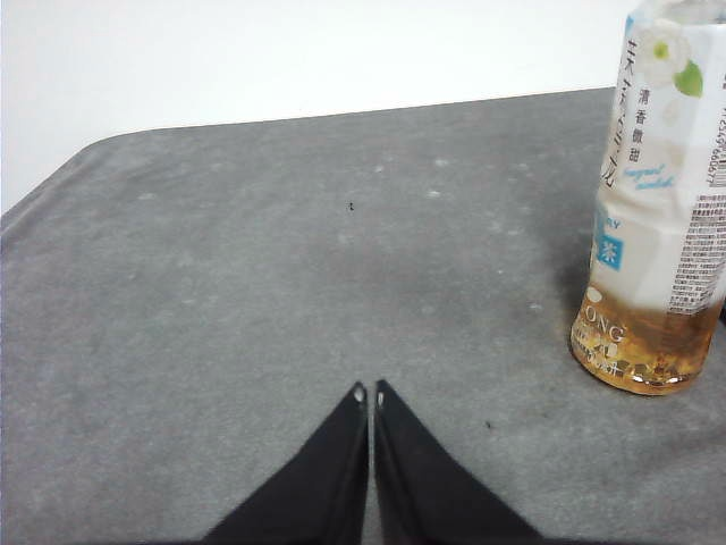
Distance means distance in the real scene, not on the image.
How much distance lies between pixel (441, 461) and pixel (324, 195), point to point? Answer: The distance is about 0.450m.
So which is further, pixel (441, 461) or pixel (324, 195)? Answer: That would be pixel (324, 195).
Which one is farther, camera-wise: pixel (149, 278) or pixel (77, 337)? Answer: The farther one is pixel (149, 278).
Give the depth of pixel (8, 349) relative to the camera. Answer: Maybe 0.359m.
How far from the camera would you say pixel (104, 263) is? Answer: I'd say 0.446m.
